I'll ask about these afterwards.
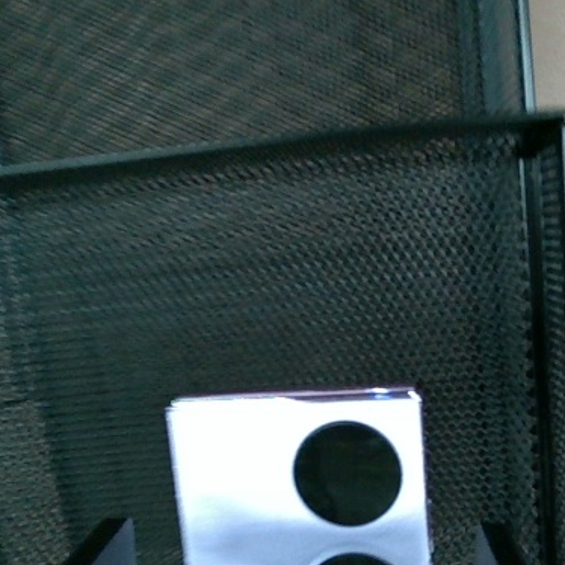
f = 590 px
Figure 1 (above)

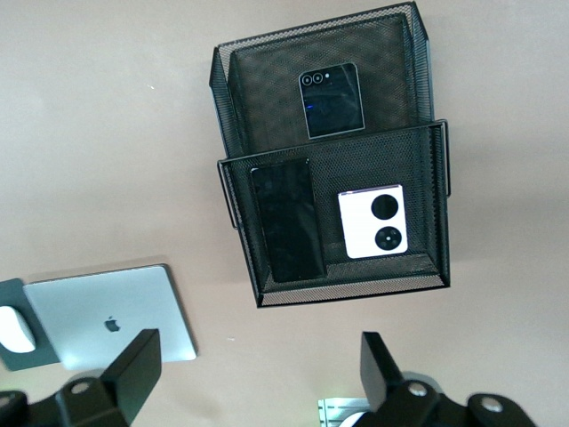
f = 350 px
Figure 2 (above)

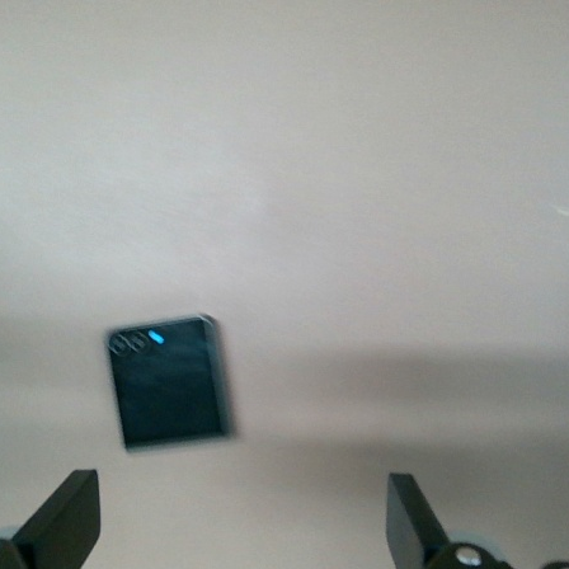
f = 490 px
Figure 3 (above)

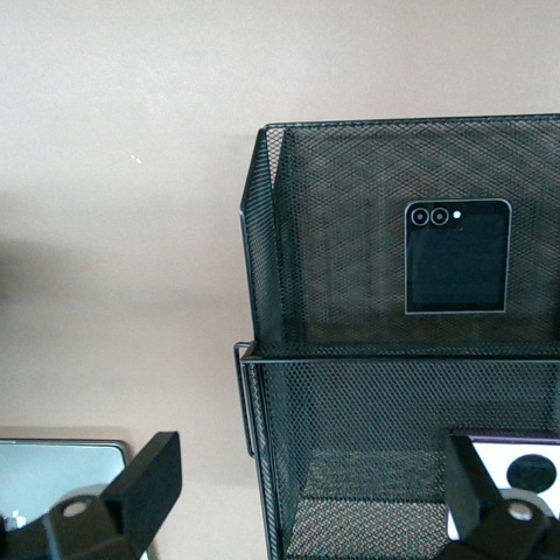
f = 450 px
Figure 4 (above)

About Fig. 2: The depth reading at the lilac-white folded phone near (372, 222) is 41.1 centimetres.
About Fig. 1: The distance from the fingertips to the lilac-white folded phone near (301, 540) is 1.1 centimetres.
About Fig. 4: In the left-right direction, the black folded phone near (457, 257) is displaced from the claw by 8.9 centimetres right.
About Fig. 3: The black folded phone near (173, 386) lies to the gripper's left.
